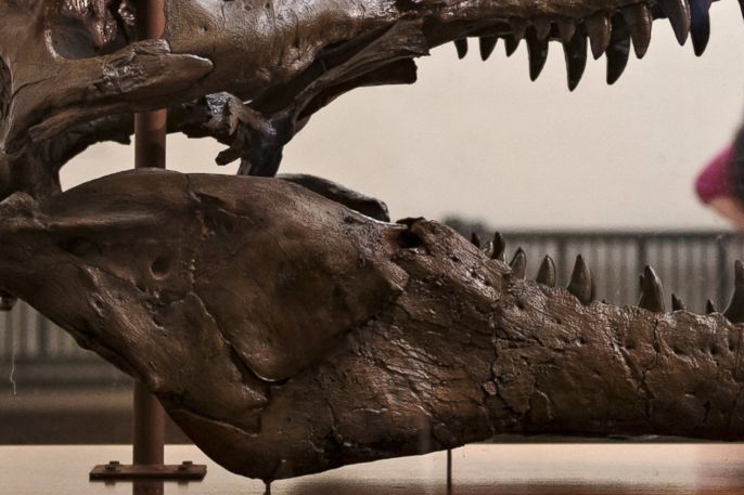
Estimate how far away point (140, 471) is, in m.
2.658
